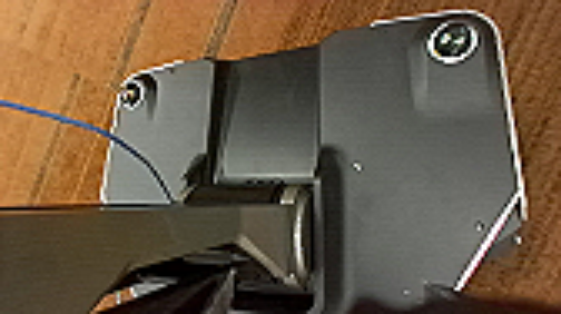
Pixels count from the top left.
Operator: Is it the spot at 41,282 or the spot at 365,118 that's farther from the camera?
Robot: spot at 365,118
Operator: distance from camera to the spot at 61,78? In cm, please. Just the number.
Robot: 106.3
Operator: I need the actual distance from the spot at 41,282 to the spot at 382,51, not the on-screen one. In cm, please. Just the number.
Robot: 43.7
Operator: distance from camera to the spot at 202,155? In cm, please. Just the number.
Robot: 49.8
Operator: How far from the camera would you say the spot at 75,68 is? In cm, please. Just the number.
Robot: 104.2
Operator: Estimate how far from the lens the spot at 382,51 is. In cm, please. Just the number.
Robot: 42.7
